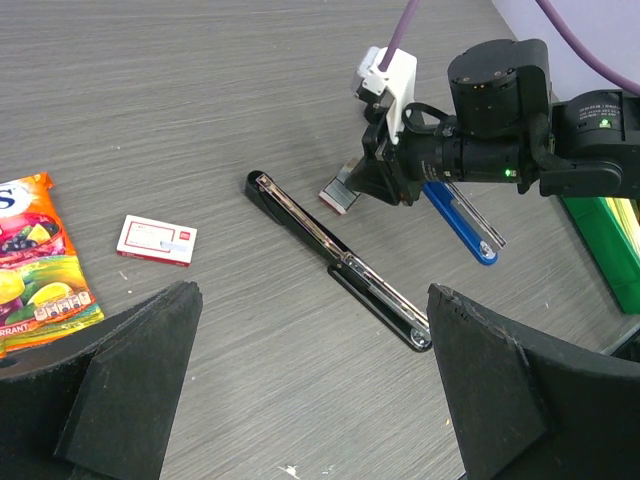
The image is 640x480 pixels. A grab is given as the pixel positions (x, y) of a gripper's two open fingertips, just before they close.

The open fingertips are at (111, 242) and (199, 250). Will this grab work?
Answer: Yes

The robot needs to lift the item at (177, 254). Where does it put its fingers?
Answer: [[150, 271], [165, 217]]

